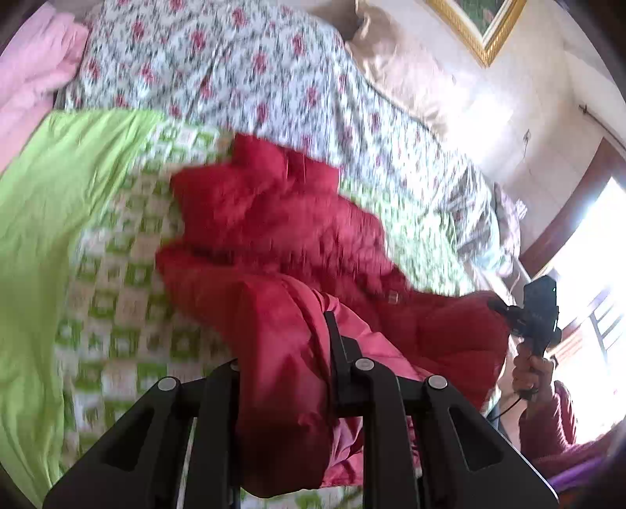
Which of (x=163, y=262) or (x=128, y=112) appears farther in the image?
(x=128, y=112)

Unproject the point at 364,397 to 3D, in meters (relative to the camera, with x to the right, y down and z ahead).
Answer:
(0.021, 0.048, 0.070)

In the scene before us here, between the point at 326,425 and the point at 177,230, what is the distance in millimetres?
365

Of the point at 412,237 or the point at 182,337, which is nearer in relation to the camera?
the point at 182,337

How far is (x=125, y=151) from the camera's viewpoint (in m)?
0.350

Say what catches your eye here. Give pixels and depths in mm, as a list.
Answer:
- green-and-white checked quilt (117, 298): 241 mm

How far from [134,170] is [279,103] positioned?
0.343 m

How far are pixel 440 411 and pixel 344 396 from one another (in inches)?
1.32

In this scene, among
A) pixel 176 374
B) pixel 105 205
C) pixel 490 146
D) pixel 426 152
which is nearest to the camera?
pixel 176 374

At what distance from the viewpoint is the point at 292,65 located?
39.8cm

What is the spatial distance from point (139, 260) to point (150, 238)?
44mm

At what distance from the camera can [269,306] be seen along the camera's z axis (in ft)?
0.324

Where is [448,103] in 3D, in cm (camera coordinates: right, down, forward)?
(49.8, -51.7, 58.3)

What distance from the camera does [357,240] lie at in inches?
17.72

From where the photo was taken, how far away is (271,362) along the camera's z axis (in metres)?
0.079

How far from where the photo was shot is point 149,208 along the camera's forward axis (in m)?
0.347

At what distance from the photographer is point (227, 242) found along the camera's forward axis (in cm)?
31.7

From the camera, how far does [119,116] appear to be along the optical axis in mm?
340
